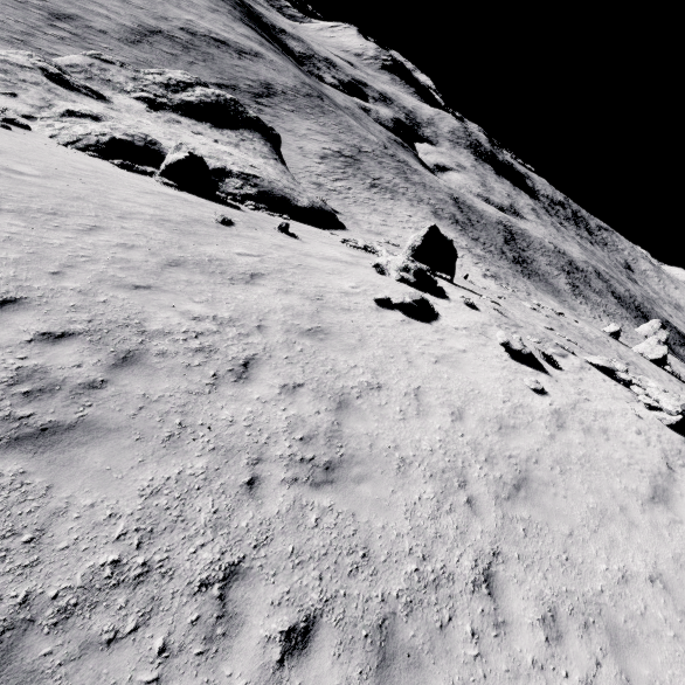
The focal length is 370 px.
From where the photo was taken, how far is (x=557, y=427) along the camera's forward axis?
9.91 m

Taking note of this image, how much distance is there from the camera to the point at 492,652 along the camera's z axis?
17.6ft

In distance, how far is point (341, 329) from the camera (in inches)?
417

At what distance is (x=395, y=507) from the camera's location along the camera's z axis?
6.56 meters

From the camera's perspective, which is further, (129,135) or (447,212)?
(447,212)

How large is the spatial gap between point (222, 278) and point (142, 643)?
812 cm

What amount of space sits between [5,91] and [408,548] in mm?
30128

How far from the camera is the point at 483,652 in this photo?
533cm

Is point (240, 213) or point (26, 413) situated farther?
point (240, 213)

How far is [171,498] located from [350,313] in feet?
24.6

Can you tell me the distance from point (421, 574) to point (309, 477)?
226cm

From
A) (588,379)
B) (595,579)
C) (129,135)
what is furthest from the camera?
(129,135)

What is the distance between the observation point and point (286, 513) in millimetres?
5682

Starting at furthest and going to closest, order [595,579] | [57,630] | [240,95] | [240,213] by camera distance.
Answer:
[240,95] → [240,213] → [595,579] → [57,630]

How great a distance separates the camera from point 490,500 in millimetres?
7370

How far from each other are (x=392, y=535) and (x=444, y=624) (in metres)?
1.31

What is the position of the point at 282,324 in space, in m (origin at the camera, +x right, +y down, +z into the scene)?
(-1.51, -0.48, 9.54)

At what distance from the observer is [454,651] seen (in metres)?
5.21

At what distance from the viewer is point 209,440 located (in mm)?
6109

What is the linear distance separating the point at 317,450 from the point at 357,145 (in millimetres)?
74991

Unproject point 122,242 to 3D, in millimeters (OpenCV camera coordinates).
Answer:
(-5638, -2586, 9664)

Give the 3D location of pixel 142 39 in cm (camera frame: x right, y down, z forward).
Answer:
(-2879, -4379, 5327)

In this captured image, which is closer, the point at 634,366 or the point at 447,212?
the point at 634,366
